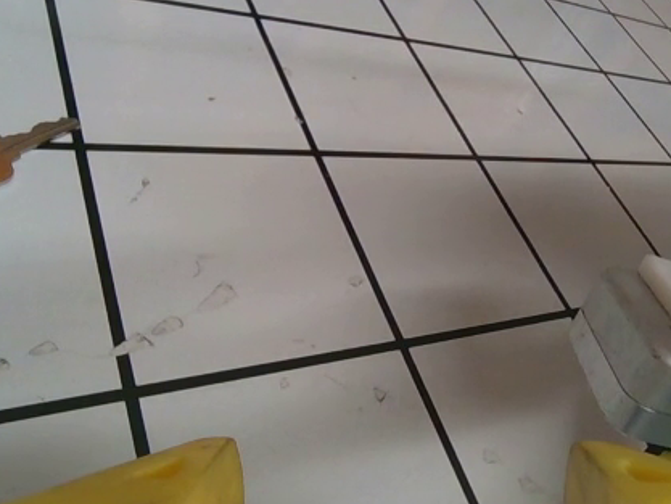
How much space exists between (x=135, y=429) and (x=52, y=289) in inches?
2.06

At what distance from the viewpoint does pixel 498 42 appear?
44.5 cm

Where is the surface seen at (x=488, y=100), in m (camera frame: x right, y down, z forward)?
(0.095, -0.094, 0.387)

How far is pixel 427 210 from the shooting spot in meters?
0.300

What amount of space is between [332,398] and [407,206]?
0.110 metres

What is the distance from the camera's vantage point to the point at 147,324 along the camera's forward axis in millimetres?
210

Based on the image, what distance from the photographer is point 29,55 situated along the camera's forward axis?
0.261m

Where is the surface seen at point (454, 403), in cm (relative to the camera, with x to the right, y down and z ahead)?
(4.5, 5.7, 23.7)

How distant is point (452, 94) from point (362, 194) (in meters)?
0.124

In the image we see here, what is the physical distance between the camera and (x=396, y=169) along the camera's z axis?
30.9 cm

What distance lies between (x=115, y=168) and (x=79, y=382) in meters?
0.086

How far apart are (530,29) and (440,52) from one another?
0.128 m

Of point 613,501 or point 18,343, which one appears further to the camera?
point 18,343

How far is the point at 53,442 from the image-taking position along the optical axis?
17.9 cm

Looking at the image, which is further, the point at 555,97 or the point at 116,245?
the point at 555,97

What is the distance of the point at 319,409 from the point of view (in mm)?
215

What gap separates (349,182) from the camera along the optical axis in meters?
0.290

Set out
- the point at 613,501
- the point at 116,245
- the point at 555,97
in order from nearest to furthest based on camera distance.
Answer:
the point at 613,501 < the point at 116,245 < the point at 555,97

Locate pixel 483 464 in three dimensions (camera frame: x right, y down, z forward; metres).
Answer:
(0.053, 0.076, 0.225)

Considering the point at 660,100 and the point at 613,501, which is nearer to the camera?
the point at 613,501

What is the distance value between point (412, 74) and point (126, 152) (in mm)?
184

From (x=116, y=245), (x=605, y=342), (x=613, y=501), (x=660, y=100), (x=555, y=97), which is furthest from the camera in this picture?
(x=660, y=100)

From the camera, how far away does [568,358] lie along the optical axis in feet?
0.903
